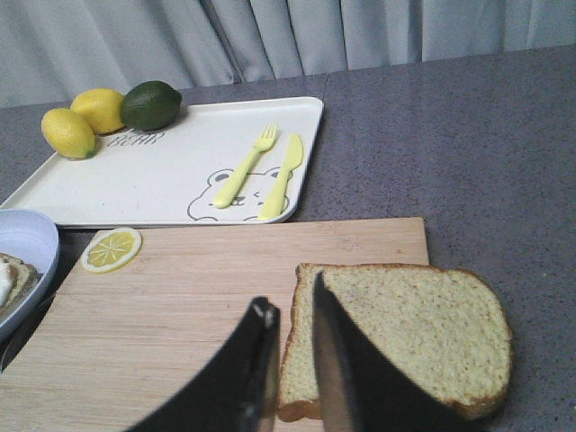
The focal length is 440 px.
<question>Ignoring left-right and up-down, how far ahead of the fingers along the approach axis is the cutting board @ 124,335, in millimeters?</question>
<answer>197 millimeters</answer>
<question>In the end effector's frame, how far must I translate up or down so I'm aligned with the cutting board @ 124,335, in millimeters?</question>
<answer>150 millimeters down</answer>
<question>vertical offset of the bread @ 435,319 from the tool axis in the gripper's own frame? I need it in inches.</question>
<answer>4.1 inches down</answer>
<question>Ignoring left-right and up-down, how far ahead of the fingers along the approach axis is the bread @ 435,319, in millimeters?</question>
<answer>153 millimeters</answer>
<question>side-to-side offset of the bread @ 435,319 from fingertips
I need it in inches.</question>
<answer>3.8 inches right</answer>
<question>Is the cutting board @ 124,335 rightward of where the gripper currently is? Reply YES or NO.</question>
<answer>NO</answer>
